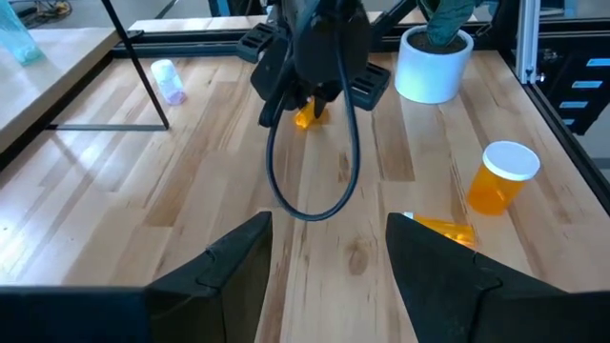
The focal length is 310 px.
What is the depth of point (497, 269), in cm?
6.7
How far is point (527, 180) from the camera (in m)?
0.274
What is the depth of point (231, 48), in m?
0.587
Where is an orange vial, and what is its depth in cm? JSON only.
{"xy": [509, 168], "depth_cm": 27.8}
